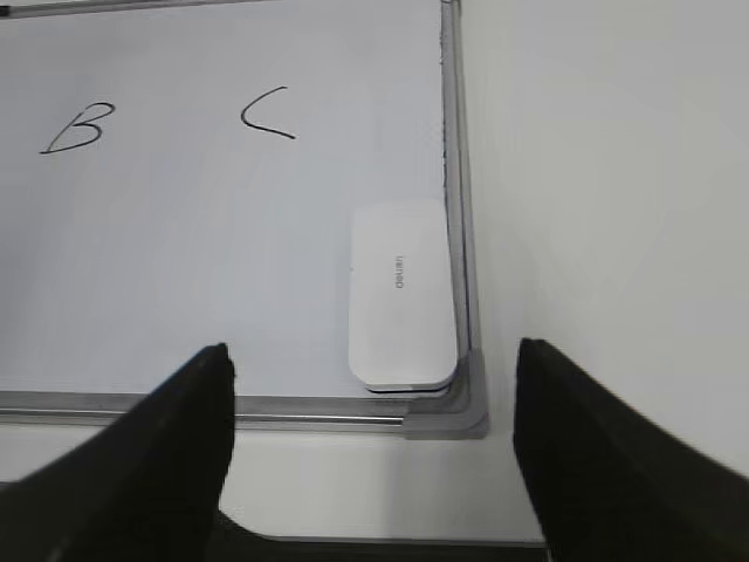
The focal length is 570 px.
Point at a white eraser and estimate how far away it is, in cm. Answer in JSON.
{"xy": [402, 310], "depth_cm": 34.5}
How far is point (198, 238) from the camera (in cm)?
41.9
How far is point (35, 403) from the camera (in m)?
0.356
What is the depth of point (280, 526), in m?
0.308
